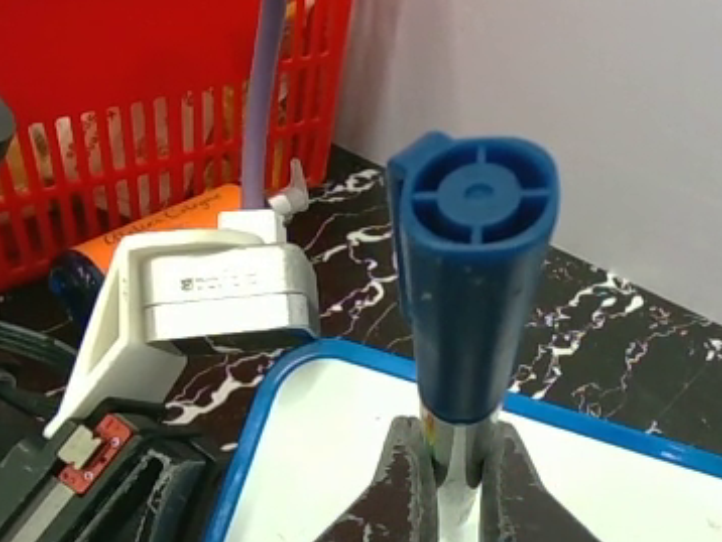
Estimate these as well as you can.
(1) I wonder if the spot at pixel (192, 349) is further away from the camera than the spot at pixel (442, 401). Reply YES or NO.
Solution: YES
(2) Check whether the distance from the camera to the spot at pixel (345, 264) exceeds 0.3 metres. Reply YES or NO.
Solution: YES
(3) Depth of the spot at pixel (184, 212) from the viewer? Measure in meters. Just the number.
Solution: 0.513
